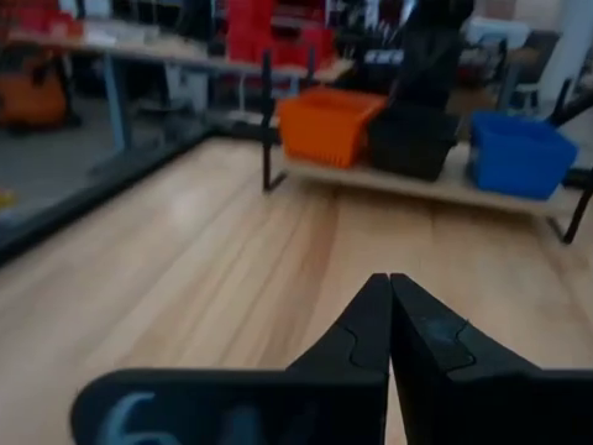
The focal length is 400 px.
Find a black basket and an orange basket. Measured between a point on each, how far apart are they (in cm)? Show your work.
Black basket: at (410, 130), depth ≈ 50.8 cm
Orange basket: at (325, 116), depth ≈ 49.0 cm
Difference across the image ≈ 10.7 cm
Depth difference = 50.8 − 49.0 = 1.8 cm
Straight-line distance = √(difference across the image² + depth difference²) = √(10.7² + 1.8²) = 10.9 cm
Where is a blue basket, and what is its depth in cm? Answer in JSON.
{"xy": [523, 156], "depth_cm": 47.8}
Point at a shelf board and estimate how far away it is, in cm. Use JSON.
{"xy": [451, 189], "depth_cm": 51.6}
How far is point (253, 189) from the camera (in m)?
0.55
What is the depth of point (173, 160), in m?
0.61
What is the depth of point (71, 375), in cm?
26.1
